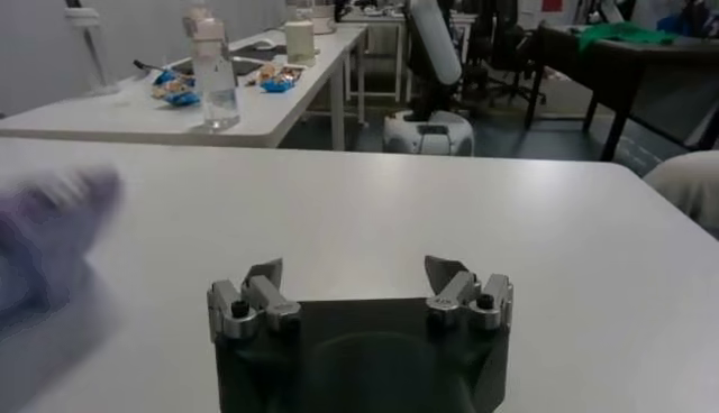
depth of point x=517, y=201 48.6 centimeters
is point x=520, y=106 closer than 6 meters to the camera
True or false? True
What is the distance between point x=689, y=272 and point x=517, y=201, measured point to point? 18.6 centimeters
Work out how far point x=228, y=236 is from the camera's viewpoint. 41.7 centimeters
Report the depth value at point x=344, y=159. 58.6 centimeters
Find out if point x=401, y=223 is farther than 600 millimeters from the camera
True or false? False
